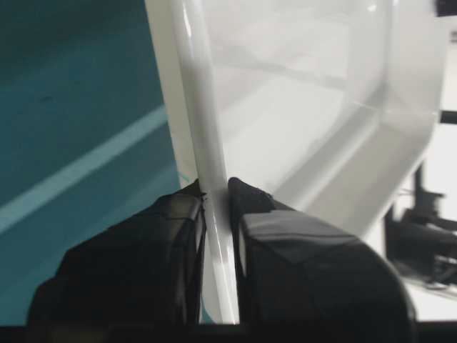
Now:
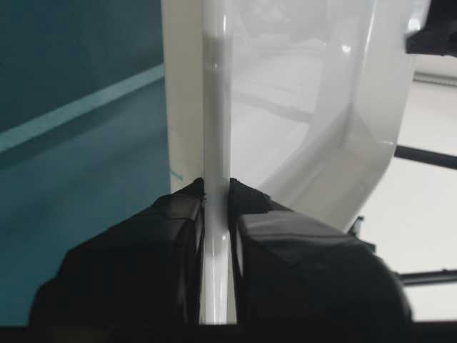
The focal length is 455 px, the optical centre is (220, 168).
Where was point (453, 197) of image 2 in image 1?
out of view
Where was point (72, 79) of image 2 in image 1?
[145, 87]
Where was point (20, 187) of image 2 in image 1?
[107, 207]
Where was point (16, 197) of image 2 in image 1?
[105, 218]
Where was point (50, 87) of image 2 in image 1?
[124, 98]
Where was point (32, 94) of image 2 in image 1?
[108, 108]
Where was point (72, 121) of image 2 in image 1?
[150, 130]
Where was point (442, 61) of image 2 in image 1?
out of view
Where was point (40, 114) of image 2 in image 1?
[118, 128]
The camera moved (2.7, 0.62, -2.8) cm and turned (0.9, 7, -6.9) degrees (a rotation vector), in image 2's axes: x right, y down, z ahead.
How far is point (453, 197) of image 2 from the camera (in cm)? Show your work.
Match in image 1: out of view, so can't triangulate
Depth by eye ≈ 136.4 cm
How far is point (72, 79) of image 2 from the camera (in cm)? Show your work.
Match in image 1: (145, 87)
Lens distortion: small
Corrected for the turn = (145, 87) rotated by (-0.9, -7, 6.9) degrees = (97, 80)
Shift in x = 97 − 72 = 25 px
Pixels from centre = 97 − 220 = -123 px
Depth = (focal length × move right − pixels from centre × move ahead) ÷ shift = (455 × 2.7 − (-123) × (-2.8)) ÷ 25 = (1228.5 − 344.4) ÷ 25 = 884.1 ÷ 25 = 35.4 cm
